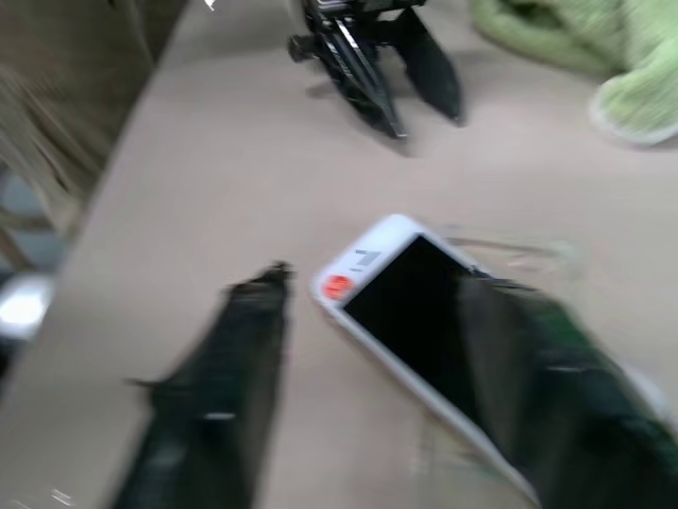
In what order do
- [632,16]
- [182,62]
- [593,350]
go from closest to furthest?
[593,350], [632,16], [182,62]

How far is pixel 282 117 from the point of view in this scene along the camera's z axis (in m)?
0.25

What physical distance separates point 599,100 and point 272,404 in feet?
0.83

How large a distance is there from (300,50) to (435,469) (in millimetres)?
219

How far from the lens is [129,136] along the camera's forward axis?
24.8cm

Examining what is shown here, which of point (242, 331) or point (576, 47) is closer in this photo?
point (242, 331)

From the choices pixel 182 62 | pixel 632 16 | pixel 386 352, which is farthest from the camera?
pixel 182 62

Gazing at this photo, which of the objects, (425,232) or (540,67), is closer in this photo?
(425,232)

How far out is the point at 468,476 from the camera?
0.14 metres

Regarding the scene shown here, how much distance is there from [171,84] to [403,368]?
237mm

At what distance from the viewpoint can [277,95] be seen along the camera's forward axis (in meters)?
0.26

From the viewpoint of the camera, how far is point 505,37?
0.27 metres

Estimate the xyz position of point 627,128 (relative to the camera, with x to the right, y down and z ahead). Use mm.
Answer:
(158, -67, 222)

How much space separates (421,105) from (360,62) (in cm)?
5.0

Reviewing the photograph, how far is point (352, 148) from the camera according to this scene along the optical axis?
0.23 metres

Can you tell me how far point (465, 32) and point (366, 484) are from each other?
292 mm

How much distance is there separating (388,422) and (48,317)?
6.12 inches

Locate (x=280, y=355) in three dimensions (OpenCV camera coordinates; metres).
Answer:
(-0.011, 0.020, 0.083)

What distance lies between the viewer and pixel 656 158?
21.9 cm

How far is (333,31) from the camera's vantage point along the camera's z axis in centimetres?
22.7

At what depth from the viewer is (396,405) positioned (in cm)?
15.1

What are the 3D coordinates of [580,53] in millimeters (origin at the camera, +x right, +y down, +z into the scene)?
(147, -119, 247)

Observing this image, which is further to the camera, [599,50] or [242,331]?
[599,50]
